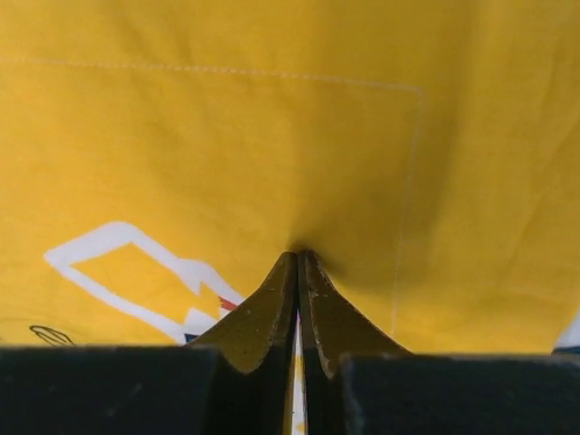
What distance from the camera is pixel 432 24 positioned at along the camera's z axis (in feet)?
0.294

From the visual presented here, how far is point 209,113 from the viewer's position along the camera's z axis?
0.390 feet

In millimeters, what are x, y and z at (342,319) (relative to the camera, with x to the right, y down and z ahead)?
(11, 20, 91)

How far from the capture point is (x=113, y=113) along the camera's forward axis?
127 mm

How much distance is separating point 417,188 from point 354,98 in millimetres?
30

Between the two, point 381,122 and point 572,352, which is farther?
point 572,352

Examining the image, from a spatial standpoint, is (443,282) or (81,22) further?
(443,282)

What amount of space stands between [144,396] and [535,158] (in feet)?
0.327

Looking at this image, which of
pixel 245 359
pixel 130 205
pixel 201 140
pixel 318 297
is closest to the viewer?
pixel 245 359

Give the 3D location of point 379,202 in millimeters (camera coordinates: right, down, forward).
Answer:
(25, -4, 123)

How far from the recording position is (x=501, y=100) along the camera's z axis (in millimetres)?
95

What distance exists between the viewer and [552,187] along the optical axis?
10.5cm

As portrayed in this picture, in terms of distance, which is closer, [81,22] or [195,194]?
[81,22]

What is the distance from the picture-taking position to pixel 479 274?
12.8 cm

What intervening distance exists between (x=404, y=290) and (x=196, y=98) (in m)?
0.084

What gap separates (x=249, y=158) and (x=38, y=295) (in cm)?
11.7

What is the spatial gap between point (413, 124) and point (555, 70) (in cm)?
3.1

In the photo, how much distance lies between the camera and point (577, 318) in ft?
0.425

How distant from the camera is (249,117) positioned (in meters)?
0.117

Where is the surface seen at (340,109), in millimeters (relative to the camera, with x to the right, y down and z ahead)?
(12, -26, 108)

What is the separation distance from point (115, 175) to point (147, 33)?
0.156ft

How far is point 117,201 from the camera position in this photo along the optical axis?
0.146 m

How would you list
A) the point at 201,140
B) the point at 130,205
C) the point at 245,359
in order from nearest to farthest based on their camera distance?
1. the point at 245,359
2. the point at 201,140
3. the point at 130,205
